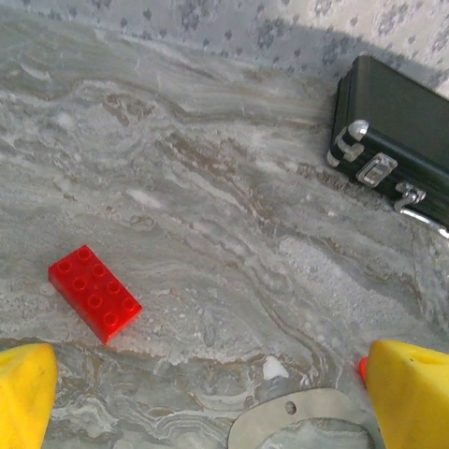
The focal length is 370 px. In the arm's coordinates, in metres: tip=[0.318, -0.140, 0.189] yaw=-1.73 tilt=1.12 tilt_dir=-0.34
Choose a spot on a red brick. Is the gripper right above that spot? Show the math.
Red brick: pixel (94, 292)
Spot straight below the gripper: (112, 440)
Gap right in the image ≈ -0.028 m
Gap up in the image ≈ 0.084 m
Image right, in the arm's axes = (cos(yaw), sin(yaw)) = (cos(-1.73), sin(-1.73)) = (-0.159, -0.987)
Image up, in the arm's axes = (-sin(yaw), cos(yaw)) = (0.987, -0.159)
Move = gap right · image right + gap up · image up = -0.028 · (-0.159, -0.987) + 0.084 · (0.987, -0.159) = (0.087, 0.014) m
Target = tip + move = (0.318, -0.140) + (0.087, 0.014) = (0.405, -0.126) m
Length of the move = √(0.087² + 0.014²) = 0.088 m
Lined up (within 0.02 m)? 0.088 ≥ 0.02, so no
